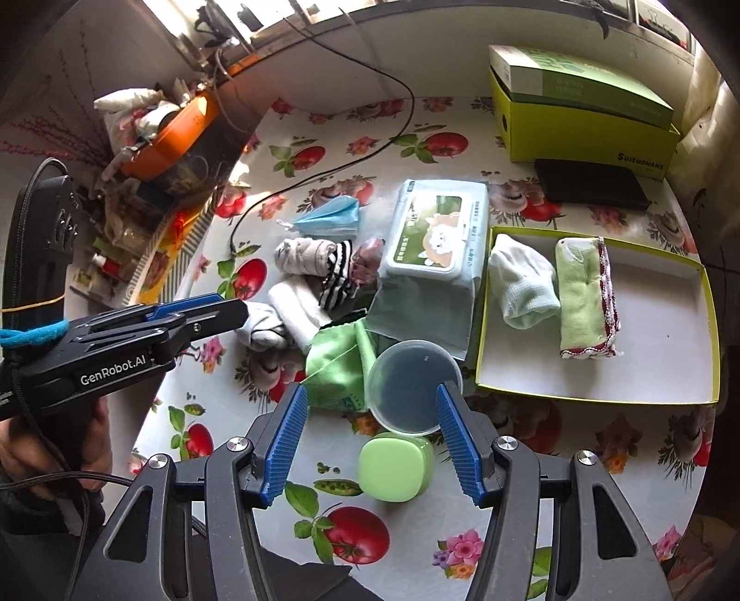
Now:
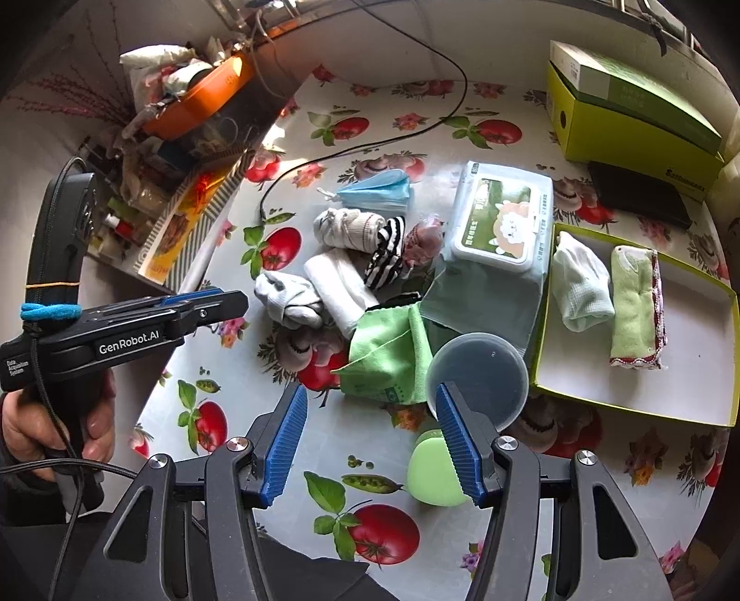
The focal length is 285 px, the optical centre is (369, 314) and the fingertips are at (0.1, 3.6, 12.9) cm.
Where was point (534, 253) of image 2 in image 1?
[463, 259]
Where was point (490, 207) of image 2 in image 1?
[421, 222]
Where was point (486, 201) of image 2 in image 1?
[417, 217]
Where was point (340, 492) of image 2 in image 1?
[313, 497]
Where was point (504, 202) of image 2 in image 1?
[434, 215]
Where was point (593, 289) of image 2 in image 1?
[532, 285]
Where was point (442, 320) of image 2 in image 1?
[386, 332]
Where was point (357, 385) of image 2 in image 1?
[318, 397]
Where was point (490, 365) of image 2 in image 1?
[425, 369]
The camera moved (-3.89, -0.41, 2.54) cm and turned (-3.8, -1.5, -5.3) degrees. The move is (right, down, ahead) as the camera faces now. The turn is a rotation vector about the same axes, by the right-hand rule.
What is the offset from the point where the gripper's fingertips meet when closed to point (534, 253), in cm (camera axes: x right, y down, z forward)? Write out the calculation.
Same point in image 1: (463, 259)
Lens distortion: too large to triangulate
Estimated depth ~ 18.3 cm
Right of the camera ~ 12.3 cm
Down from the camera ~ -4.6 cm
Offset = (right, down, depth) - fingertips = (12.3, -4.6, 18.3) - (0.1, 3.6, 12.9) = (12.2, -8.2, 5.4) cm
Would closing now pinch that exact spot? no
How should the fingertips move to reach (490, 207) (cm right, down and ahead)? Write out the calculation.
Same point in image 1: (421, 222)
Lens distortion: too large to triangulate
Estimated depth ~ 20.4 cm
Right of the camera ~ 9.8 cm
Down from the camera ~ -8.7 cm
Offset = (right, down, depth) - fingertips = (9.8, -8.7, 20.4) - (0.1, 3.6, 12.9) = (9.7, -12.3, 7.5) cm
Would closing now pinch that exact spot? no
